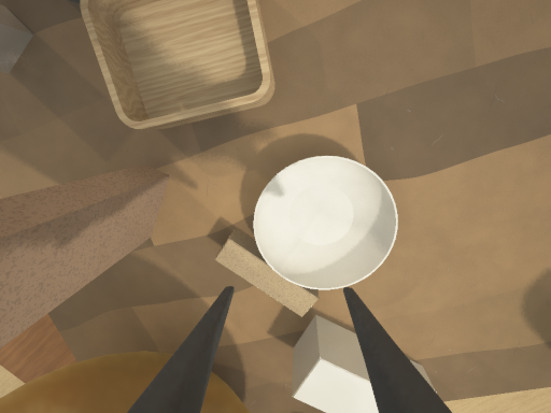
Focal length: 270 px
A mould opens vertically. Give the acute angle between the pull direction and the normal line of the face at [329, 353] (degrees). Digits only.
90
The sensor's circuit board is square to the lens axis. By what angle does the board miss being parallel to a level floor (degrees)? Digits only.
17
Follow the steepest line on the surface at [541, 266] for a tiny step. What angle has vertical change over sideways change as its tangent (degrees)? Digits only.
0
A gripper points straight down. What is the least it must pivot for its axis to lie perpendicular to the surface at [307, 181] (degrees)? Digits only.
28
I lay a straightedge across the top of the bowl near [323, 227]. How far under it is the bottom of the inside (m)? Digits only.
0.026
